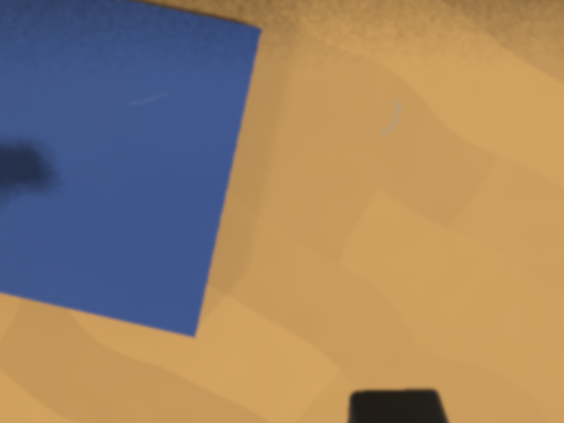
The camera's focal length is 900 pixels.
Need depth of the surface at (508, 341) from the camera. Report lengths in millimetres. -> Approx. 169 mm.
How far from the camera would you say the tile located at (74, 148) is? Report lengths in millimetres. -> Approx. 156 mm.
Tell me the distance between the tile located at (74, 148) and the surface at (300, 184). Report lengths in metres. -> Approx. 0.041 m.
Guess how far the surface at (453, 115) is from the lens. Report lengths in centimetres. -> Approx. 16.1 cm.
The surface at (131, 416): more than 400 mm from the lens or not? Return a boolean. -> False
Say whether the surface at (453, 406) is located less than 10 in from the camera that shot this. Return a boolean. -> True
